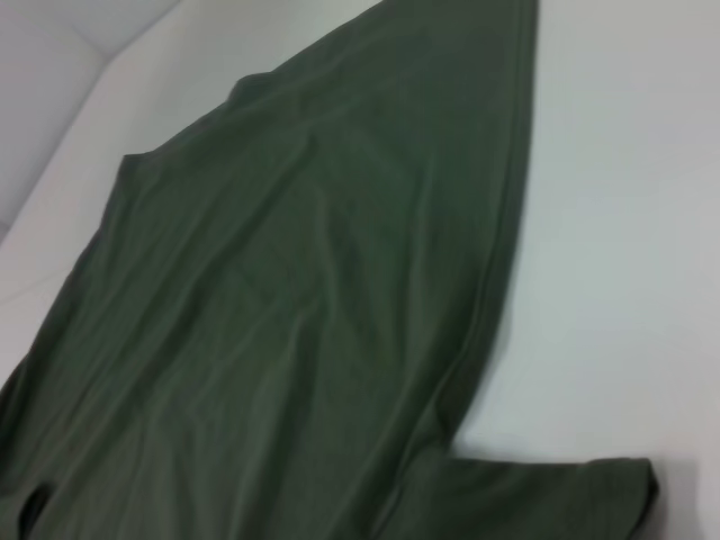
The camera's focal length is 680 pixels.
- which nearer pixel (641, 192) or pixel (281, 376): pixel (641, 192)
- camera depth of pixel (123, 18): 1183 millimetres
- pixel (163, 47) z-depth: 1083 millimetres
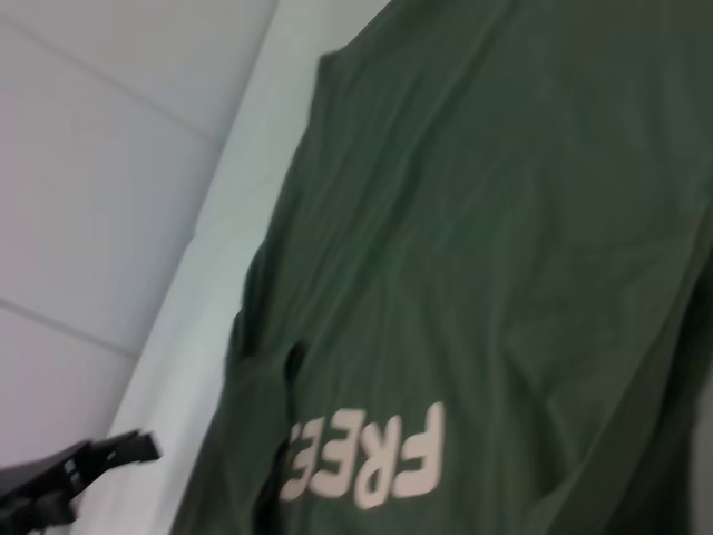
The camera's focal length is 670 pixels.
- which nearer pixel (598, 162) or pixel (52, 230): pixel (598, 162)
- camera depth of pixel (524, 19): 452 millimetres
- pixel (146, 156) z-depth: 1080 millimetres
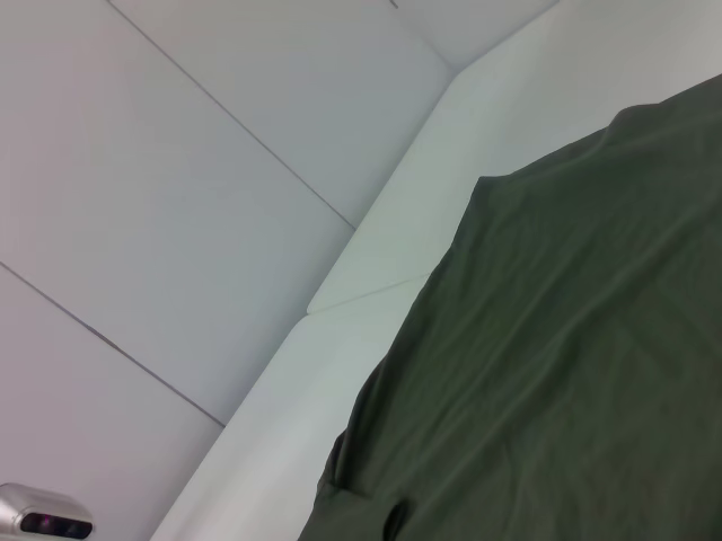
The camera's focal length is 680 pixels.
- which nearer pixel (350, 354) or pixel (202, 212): pixel (350, 354)
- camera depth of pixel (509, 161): 798 millimetres
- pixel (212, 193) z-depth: 1054 millimetres
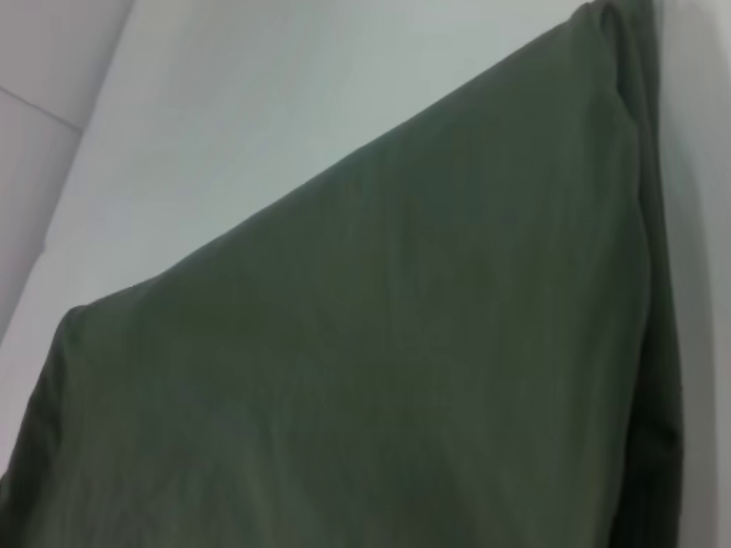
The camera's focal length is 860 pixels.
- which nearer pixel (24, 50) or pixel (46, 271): pixel (46, 271)
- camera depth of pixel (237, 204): 556 millimetres
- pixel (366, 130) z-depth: 449 millimetres
